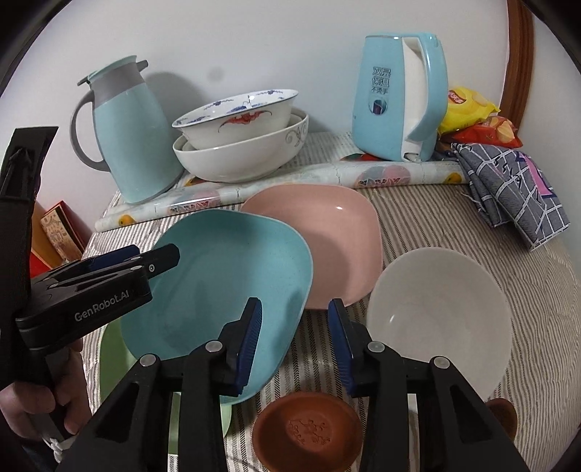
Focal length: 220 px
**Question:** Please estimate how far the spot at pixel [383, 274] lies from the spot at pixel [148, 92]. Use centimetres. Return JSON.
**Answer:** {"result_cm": 37.9}

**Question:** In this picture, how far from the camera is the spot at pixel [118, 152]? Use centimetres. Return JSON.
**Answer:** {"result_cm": 22.6}

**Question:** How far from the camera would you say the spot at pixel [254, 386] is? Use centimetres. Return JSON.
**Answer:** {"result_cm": 10.4}

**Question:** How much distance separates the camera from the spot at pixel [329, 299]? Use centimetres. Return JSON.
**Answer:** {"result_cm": 19.1}

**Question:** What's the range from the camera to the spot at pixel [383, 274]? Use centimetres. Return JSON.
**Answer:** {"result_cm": 13.6}

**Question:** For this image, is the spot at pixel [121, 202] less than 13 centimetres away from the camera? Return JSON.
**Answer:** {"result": false}

